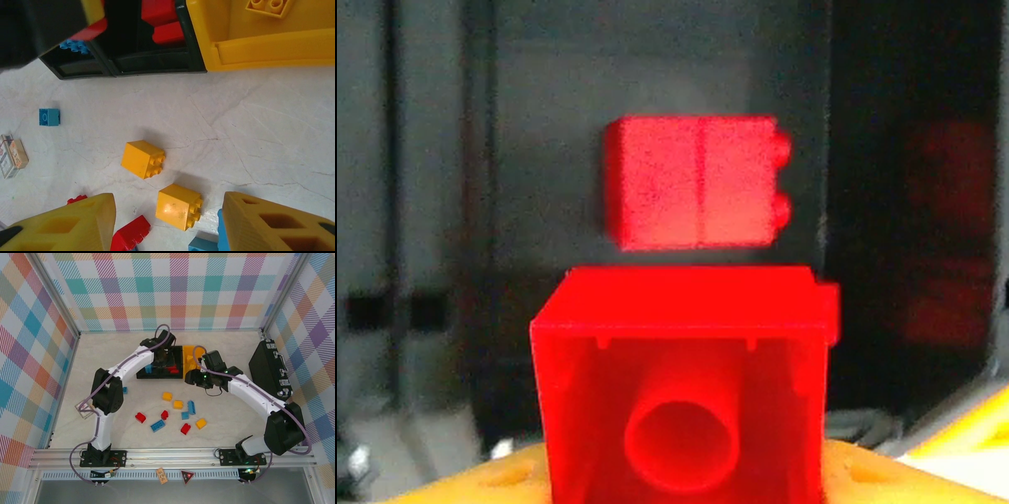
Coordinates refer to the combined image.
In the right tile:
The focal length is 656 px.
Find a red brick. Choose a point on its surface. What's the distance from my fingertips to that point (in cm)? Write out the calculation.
Where the fingertips would meet: pixel (686, 478), depth ≈ 9.3 cm
Red brick: pixel (684, 397), depth ≈ 7.0 cm
Ahead = object depth − fingertip depth = 7.0 − 9.3 = -2.3 cm
Right of the fingertips ≈ -0.1 cm
Down from the fingertips ≈ -1.7 cm
Distance = √(ahead² + right² + down²) = √((-2.3)² + (-0.1)² + (-1.7)²) = 2.9 cm
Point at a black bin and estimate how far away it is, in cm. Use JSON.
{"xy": [659, 13], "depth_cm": 18.5}
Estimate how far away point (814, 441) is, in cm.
7.1
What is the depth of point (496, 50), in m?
0.18
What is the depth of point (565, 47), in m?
0.18
